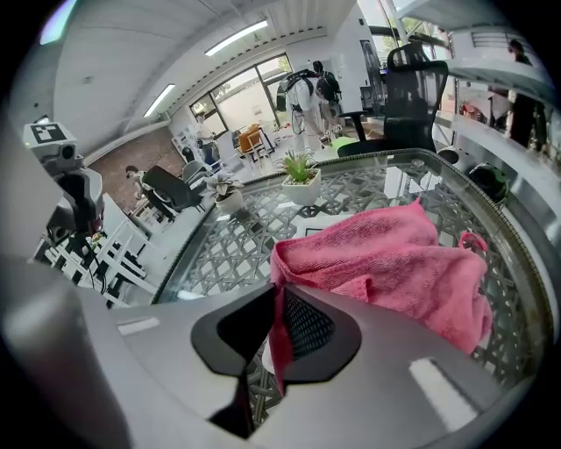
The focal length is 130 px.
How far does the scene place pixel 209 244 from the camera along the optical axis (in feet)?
0.834

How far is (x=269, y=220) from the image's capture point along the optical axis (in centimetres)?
25.0

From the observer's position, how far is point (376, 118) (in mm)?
2182

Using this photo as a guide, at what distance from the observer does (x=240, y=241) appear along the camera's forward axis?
0.234 metres

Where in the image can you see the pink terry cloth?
(395, 255)

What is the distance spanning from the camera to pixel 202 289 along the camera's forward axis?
7.08 inches

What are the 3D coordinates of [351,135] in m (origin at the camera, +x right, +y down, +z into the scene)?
(1.395, -1.663, 2.158)

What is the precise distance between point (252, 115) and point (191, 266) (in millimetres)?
4624

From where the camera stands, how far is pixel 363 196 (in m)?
0.208

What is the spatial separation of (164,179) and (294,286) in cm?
165.2

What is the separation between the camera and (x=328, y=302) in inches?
2.78

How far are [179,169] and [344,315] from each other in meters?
5.740

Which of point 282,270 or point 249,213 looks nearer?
point 282,270

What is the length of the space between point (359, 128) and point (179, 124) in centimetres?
545.0

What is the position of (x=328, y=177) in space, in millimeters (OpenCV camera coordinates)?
(107, -96, 283)

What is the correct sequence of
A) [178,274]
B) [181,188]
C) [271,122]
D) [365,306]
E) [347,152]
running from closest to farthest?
[365,306] → [178,274] → [347,152] → [181,188] → [271,122]

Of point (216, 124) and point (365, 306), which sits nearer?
point (365, 306)

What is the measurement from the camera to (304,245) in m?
0.115

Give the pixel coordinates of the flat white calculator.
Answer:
(317, 231)
